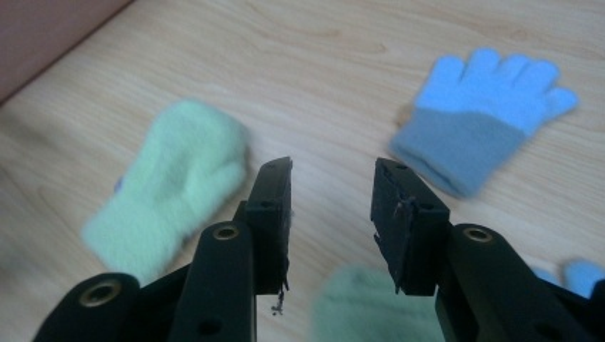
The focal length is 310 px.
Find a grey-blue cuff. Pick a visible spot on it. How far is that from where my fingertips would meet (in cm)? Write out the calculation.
Where the fingertips would meet: at (326, 188), depth: about 11.2 cm
Grey-blue cuff: at (457, 148), depth: about 18.2 cm
Ahead = object depth - fingertip depth = 18.2 - 11.2 = 7.0 cm
Right of the fingertips: about 8.3 cm
Down from the fingertips: about -1.9 cm
Total distance = sqrt(ahead^2 + right^2 + down^2) = sqrt(7.0^2 + 8.3^2 + (-1.9)^2) = 11.0 cm
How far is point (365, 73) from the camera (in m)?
0.237
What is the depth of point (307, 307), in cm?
16.6
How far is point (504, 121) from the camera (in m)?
0.193
